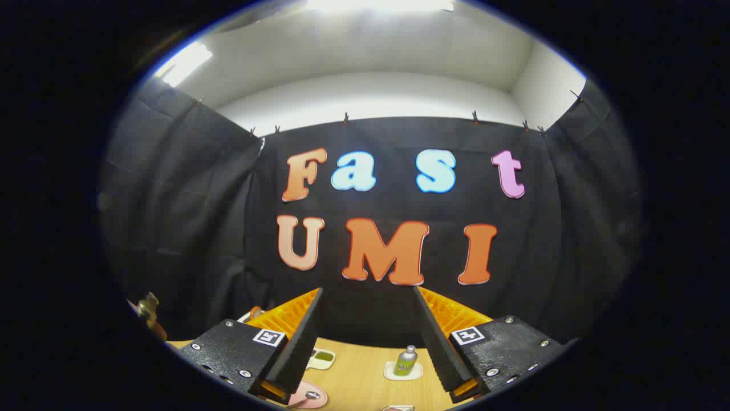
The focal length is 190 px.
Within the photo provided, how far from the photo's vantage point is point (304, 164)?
76.1cm

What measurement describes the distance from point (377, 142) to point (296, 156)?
0.37 metres

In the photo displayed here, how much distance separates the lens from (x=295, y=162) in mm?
772

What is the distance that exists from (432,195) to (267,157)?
81.0 centimetres

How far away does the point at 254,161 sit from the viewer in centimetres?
83.1

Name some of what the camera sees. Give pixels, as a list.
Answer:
- silver cap [412, 349]
- light wooden tabletop [359, 382]
- round pink plate [323, 397]

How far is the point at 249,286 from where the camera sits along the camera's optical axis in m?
0.73

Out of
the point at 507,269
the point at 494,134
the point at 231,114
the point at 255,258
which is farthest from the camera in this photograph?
the point at 231,114

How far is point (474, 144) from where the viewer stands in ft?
2.10

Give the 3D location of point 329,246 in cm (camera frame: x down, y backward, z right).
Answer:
(14.7, -69.0, -15.4)

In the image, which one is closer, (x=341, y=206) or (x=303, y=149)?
(x=341, y=206)

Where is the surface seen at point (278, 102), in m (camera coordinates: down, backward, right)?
(-0.926, -1.010, -0.674)

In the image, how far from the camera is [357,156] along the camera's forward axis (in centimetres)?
71.3

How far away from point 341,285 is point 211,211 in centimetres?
67.9

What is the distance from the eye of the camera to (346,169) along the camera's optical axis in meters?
0.72

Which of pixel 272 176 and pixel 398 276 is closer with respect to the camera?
pixel 398 276

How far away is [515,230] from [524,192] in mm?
195

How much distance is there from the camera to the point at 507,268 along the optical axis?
553 millimetres
